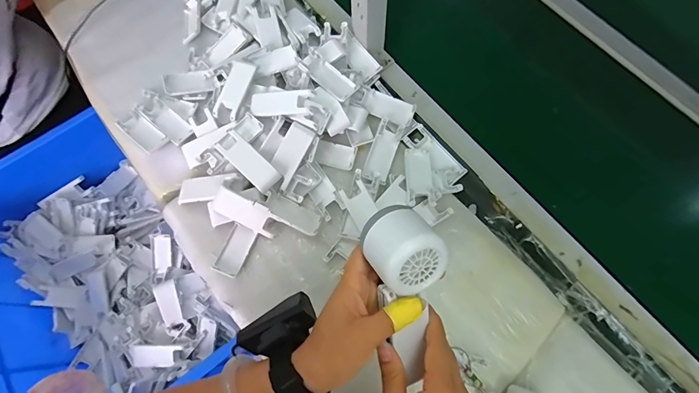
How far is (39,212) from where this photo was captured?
752 mm

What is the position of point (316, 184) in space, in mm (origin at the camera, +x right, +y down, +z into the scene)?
(-50, -18, 567)

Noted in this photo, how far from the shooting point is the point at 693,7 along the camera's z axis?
0.681 m

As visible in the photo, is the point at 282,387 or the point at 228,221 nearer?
the point at 282,387

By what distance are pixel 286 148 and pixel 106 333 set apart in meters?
0.542

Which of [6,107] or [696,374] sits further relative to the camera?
[6,107]

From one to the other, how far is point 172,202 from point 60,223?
1.169 feet

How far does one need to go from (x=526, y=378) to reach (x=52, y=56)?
104.5cm

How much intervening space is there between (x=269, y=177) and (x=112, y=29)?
1.563 ft

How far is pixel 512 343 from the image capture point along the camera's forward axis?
0.494 m

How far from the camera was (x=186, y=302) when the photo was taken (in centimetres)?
66.7

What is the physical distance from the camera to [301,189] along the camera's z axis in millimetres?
561

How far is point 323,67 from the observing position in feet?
1.942

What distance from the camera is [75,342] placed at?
28.84 inches

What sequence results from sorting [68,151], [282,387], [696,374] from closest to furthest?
[282,387]
[696,374]
[68,151]

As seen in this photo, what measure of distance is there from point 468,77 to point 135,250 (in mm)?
812

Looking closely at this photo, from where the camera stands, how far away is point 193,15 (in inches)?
26.46

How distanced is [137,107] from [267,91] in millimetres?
224

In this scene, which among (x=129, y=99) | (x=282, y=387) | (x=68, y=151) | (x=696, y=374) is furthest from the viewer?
(x=68, y=151)

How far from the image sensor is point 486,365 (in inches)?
18.89

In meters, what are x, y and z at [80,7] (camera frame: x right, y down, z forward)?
(-0.505, -0.356, 0.702)

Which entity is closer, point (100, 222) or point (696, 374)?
point (696, 374)

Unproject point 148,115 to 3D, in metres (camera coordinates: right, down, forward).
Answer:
(-0.326, -0.132, 0.606)
